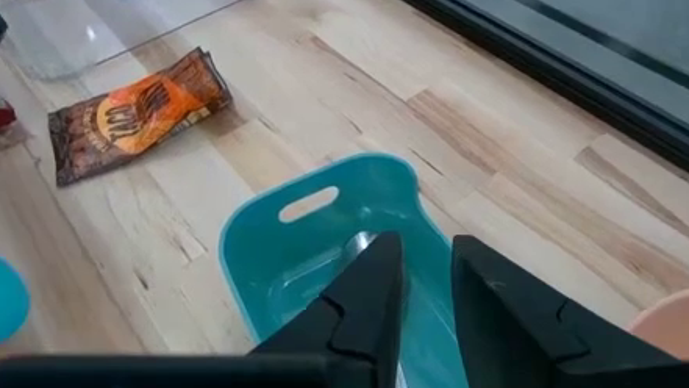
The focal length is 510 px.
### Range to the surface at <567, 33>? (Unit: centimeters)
I'd estimate 192 cm.

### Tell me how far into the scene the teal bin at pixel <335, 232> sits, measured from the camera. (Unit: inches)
Around 11 in.

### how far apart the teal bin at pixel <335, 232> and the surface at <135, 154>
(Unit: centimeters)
~16 cm

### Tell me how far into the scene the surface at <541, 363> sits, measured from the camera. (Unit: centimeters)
The surface at <541, 363> sits about 6 cm away.

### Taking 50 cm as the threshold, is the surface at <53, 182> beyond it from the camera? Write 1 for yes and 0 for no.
0

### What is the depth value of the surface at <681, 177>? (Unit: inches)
I'd estimate 13 in.

